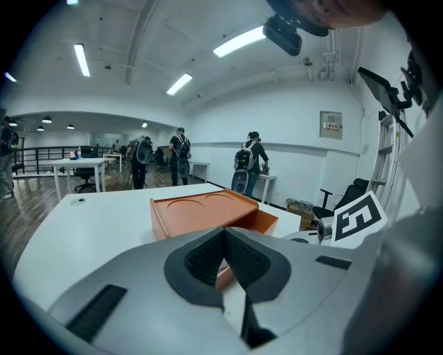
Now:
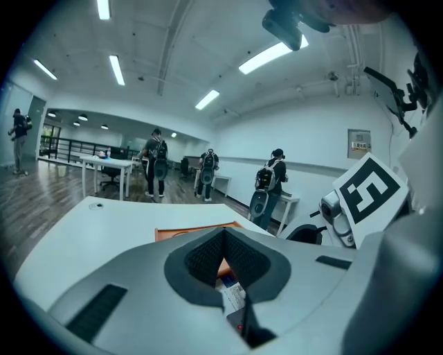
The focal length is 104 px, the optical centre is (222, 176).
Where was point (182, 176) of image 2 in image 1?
[158, 167]
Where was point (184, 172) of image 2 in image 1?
[160, 163]
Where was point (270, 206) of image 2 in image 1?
[251, 185]
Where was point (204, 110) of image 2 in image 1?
[176, 95]
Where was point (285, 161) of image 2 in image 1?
[261, 143]
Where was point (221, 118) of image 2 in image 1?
[194, 102]
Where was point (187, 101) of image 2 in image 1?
[158, 87]
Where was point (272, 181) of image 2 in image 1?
[250, 161]
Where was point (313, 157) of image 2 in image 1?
[287, 137]
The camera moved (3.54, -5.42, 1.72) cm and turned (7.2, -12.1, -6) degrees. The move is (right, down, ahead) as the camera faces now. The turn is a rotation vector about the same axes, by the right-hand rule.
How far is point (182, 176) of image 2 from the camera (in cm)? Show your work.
Match in image 1: (158, 167)
Lens distortion: too large to triangulate
Depth ≈ 518.9 cm
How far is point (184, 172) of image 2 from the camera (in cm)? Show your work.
Match in image 1: (160, 163)
Lens distortion: too large to triangulate
Depth ≈ 513.0 cm
